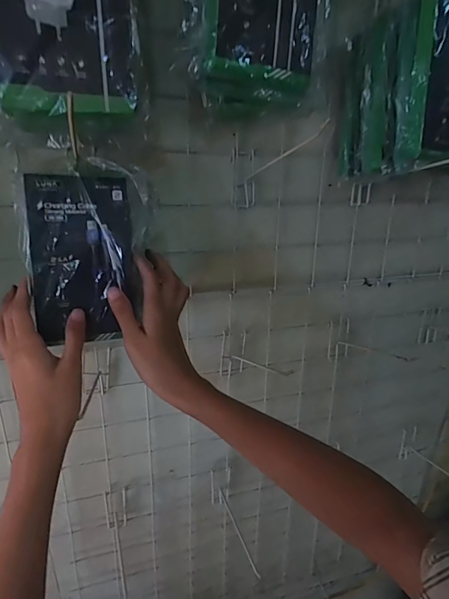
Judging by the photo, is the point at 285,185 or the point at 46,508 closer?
the point at 46,508

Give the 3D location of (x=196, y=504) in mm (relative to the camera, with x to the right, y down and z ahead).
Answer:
(-47, 337, 643)

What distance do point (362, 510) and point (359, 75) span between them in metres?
0.433

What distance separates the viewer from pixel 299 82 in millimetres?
339

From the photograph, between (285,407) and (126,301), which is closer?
(126,301)

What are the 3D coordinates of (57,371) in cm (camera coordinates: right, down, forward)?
(-13.7, 5.9, 32.3)

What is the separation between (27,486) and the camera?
11.53 inches

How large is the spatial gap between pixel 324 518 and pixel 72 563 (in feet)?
1.527

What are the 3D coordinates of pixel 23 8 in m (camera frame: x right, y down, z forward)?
(-0.140, -0.203, 0.274)

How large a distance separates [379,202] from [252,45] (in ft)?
1.040

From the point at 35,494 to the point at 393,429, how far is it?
64.5 centimetres

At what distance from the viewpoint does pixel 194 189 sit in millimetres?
476

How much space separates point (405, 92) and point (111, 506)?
0.647 meters

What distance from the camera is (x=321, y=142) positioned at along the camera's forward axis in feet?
1.619

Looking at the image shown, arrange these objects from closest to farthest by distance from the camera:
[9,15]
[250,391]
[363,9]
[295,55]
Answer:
[9,15]
[295,55]
[363,9]
[250,391]

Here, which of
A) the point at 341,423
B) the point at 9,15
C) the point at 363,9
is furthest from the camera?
the point at 341,423

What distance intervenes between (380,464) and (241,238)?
0.546 m

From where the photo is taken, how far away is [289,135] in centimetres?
47.7

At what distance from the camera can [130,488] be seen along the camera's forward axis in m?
0.597

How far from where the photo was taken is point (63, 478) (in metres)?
0.563

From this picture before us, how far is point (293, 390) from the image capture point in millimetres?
628

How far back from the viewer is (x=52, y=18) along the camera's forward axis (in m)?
0.281
